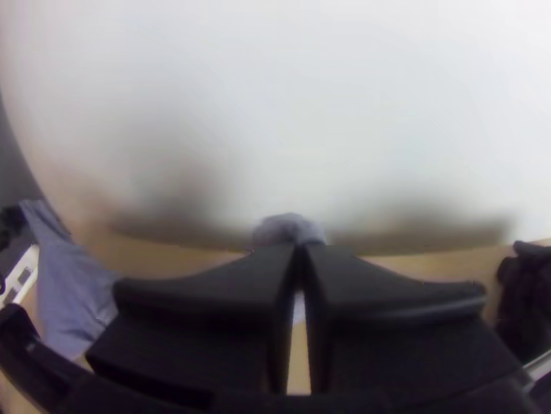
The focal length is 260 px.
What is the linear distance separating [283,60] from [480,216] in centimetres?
42.8

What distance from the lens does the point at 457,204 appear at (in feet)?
1.219

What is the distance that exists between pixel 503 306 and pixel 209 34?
1.649 feet

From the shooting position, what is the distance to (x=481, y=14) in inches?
7.11

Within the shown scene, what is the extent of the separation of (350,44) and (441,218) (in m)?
0.331

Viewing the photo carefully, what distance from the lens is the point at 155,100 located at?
1.366 feet

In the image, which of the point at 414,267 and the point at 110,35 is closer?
the point at 414,267

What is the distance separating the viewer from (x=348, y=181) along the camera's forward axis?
410 mm

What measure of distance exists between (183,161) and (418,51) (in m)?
0.444

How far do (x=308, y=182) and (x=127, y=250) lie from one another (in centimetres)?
41.2

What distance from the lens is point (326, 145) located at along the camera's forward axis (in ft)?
1.247

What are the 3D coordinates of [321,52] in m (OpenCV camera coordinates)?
(0.056, -0.197, 0.293)

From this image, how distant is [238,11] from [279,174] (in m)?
0.267

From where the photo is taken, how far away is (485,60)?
0.717 ft

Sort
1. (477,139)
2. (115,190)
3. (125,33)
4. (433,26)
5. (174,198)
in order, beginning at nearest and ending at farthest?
(433,26) → (477,139) → (125,33) → (174,198) → (115,190)

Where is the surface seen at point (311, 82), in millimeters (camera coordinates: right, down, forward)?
(47, -167, 324)

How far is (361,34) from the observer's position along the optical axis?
0.261 m

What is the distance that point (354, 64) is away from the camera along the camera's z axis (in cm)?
29.0

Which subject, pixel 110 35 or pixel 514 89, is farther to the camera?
pixel 110 35

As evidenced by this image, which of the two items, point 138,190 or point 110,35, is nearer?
point 110,35

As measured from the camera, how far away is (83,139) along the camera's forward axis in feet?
1.850

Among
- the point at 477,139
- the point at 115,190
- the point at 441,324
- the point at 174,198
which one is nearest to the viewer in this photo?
the point at 441,324

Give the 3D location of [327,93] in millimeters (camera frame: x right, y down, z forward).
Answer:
(70, -153, 328)
